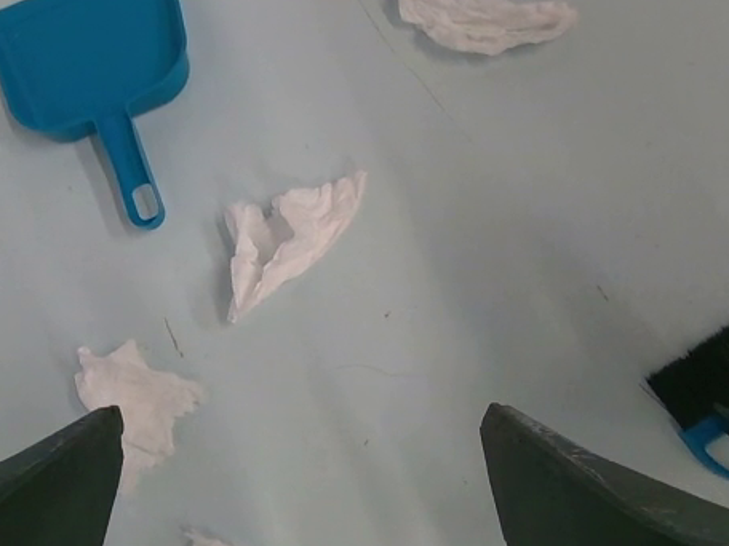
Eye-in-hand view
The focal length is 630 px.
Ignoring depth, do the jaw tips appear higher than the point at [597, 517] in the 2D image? yes
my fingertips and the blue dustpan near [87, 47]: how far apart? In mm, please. 341 mm
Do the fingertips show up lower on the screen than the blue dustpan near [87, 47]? yes
